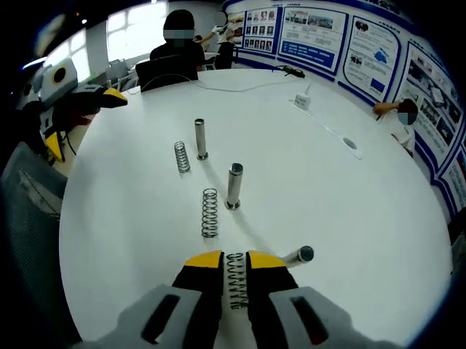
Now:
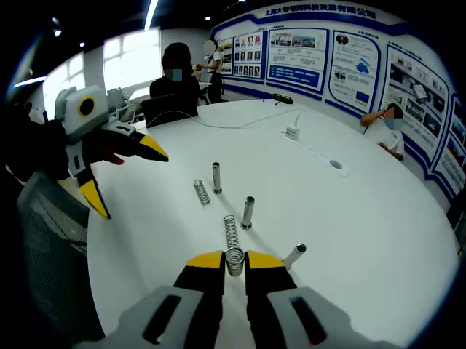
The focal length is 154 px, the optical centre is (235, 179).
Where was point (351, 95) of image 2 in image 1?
[365, 81]
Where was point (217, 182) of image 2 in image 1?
[201, 144]
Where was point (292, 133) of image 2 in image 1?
[302, 102]
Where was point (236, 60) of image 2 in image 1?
[247, 34]
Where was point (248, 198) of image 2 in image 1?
[234, 165]
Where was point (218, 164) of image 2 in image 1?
[202, 121]
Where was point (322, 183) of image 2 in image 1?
[334, 162]
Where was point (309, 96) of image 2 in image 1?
[321, 75]
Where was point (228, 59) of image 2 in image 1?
[239, 33]
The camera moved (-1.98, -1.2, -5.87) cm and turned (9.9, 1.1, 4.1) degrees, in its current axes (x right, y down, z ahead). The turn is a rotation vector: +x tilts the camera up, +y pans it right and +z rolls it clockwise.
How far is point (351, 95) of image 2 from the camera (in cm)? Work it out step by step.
Match in image 1: (365, 81)
Lens distortion: too large to triangulate
Depth ≈ 131.3 cm
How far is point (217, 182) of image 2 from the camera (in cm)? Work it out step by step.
Match in image 1: (201, 144)
Lens distortion: small
Without the rotation = (201, 144) rotated by (-9.9, -1.1, -4.1) degrees = (197, 174)
Disparity in x = 197 - 217 = -20 px
Pixels from centre = 197 - 235 = -38 px
Depth = (focal length × move right - pixels from centre × move ahead) / disparity = (154 × (-1.98) - (-38) × (-5.87)) / (-20) = (-304.92 - 223.06) / (-20) = -527.98 / (-20) = 26.4 cm
